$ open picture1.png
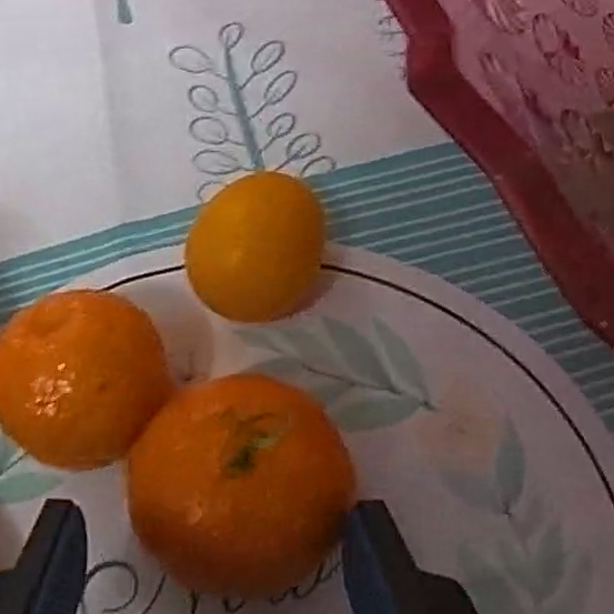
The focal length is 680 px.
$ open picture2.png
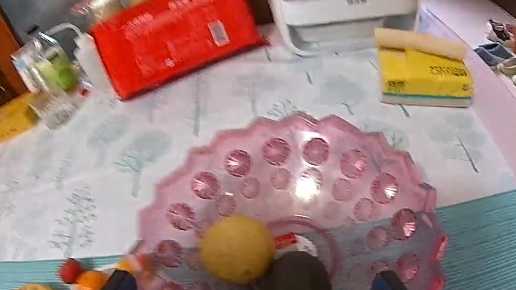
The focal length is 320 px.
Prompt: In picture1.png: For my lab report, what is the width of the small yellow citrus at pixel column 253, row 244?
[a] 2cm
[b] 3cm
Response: [b]

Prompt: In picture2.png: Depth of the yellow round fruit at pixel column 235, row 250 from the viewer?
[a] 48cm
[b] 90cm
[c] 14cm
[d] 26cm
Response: [d]

